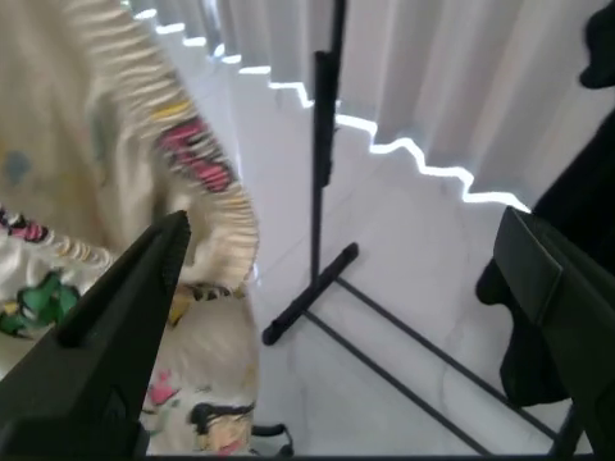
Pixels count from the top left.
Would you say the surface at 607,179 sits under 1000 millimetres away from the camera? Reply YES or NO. YES
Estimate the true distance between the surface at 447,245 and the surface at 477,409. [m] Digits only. 0.487
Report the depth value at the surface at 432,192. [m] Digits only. 1.404
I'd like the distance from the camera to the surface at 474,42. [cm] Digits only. 107.0
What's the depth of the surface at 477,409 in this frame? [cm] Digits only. 102.4
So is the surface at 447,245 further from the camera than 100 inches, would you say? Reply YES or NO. NO
